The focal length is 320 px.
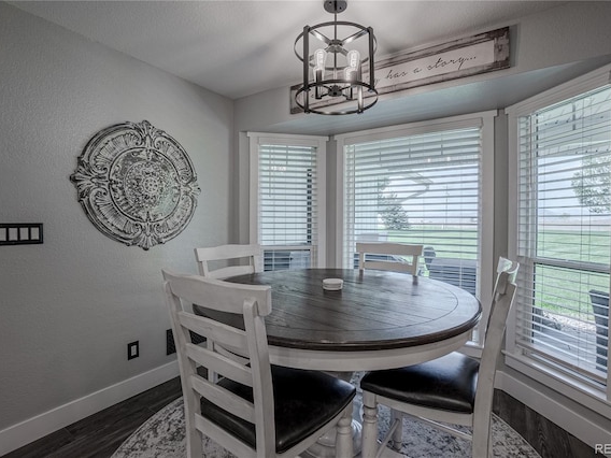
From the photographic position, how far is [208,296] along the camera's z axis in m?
1.02

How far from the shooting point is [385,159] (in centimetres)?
299

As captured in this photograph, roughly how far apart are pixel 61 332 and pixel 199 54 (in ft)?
6.83

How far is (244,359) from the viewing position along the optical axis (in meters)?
1.41

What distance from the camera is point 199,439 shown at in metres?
1.29

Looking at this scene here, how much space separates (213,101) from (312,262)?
6.00ft

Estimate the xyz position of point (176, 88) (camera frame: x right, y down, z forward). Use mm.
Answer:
(-1068, -1173, 2737)

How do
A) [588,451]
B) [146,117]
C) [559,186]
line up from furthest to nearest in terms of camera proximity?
[146,117], [559,186], [588,451]

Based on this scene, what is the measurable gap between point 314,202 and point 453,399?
91.1 inches

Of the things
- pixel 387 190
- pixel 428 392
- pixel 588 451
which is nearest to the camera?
pixel 428 392

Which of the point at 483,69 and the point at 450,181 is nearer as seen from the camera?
the point at 483,69

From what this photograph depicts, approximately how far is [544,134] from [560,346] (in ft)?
4.63

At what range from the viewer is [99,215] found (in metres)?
2.24

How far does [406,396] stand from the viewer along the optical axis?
4.31 ft

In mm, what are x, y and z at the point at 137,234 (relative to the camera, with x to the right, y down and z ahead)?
(-1245, 44, 2448)

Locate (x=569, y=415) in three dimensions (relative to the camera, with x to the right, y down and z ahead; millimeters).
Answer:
(1607, 1135, 1874)

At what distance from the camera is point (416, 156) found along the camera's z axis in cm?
281

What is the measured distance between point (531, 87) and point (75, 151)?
297 cm

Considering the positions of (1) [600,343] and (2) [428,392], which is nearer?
(2) [428,392]

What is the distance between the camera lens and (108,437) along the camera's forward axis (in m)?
1.95

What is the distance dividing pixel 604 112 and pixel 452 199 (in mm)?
1094

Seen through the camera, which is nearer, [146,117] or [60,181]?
[60,181]

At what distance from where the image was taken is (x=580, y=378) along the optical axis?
1.86 meters
